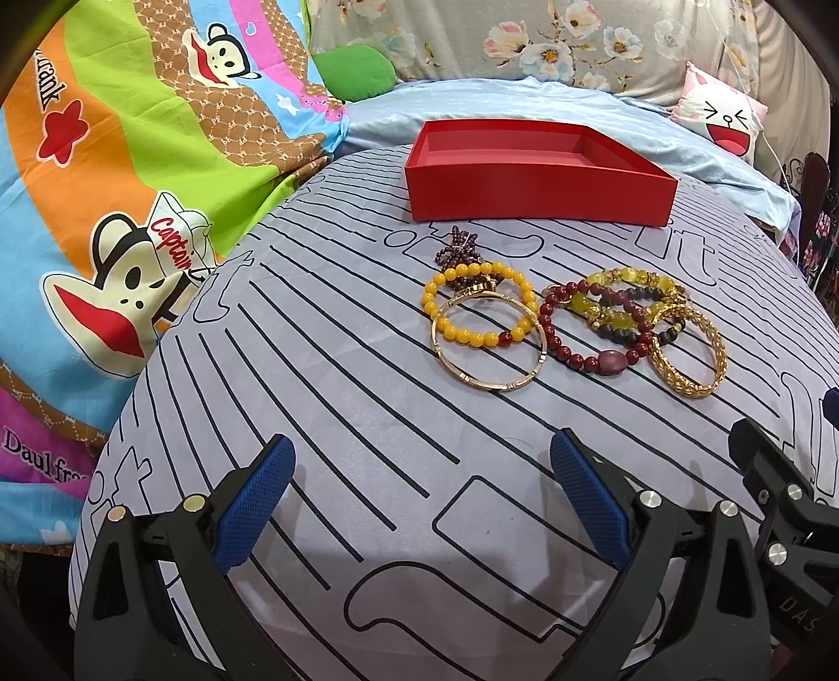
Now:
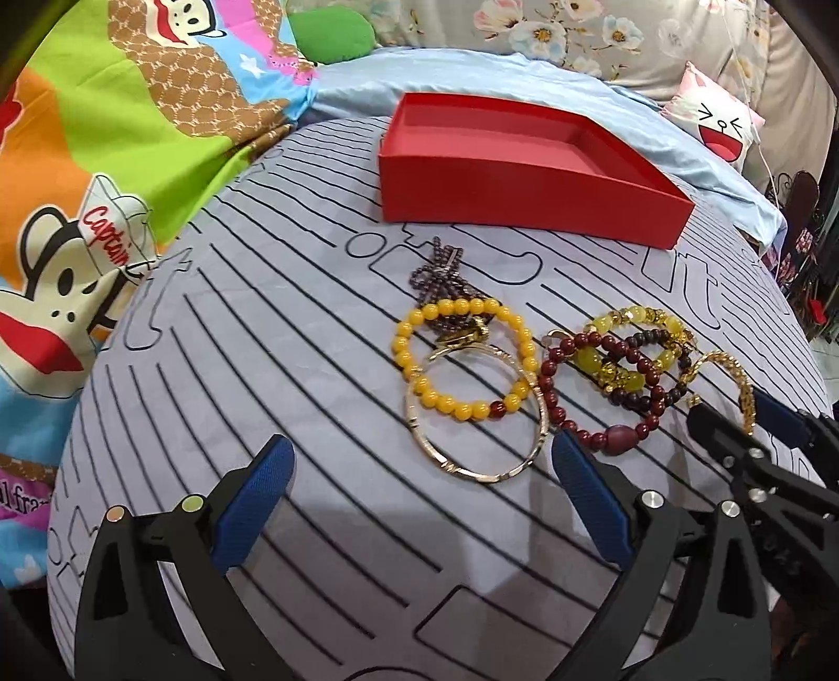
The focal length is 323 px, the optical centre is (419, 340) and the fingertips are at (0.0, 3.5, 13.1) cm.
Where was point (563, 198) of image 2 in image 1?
[559, 190]
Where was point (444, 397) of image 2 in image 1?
[461, 330]
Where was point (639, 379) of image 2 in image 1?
[627, 319]
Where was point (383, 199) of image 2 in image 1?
[411, 205]
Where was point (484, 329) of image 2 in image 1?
[493, 283]
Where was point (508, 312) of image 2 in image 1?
[512, 271]
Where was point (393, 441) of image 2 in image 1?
[422, 365]
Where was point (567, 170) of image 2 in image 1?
[562, 165]
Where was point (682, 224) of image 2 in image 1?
[671, 200]
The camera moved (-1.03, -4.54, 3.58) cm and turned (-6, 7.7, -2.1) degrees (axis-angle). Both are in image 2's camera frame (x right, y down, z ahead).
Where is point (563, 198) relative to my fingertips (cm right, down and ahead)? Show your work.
In image 1: (559, 190)
Lens distortion: too large to triangulate
Depth by eye: about 18.5 cm
Right of the camera: about 9.6 cm
Down from the camera: about -9.4 cm
Offset = (right, down, depth) - fingertips = (9.6, -9.4, 18.5) - (0.0, 3.5, 13.1) = (9.6, -12.9, 5.4) cm
Would the fingertips close on that exact spot? no
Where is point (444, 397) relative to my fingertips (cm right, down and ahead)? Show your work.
In image 1: (461, 330)
Lens distortion: small
With the camera's turn undone = (461, 330) rotated by (6, -7.7, 2.1) degrees = (418, 297)
Parallax in y = 297 - 397 = -100 px
Pixels from centre = 297 - 340 = -43 px
Depth = (focal length * move down - pixels from centre * move ahead) / parallax = (323 * (-4.54) - (-43) * 3.58) / (-100) = (-1466.42 - (-153.94)) / (-100) = -1312.48 / (-100) = 13.1 cm
Right of the camera = (x - centre x) * depth / focal length = (444 - 419) * 13.1 / 323 = 1.0 cm
Down from the camera = (y - centre y) * depth / focal length = (397 - 340) * 13.1 / 323 = 2.3 cm
Offset = (right, down, depth) - fingertips = (1.0, 2.3, 13.1) - (0.0, 3.5, 13.1) = (1.0, -1.2, 0.0) cm
Would the fingertips close on that exact spot? maybe
